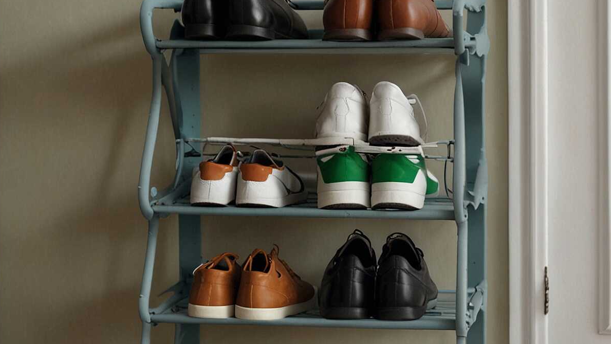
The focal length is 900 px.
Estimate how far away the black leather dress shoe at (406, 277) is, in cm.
175.0
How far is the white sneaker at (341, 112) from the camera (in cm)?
179.9
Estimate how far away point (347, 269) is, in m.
1.77
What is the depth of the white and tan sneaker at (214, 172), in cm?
179.4
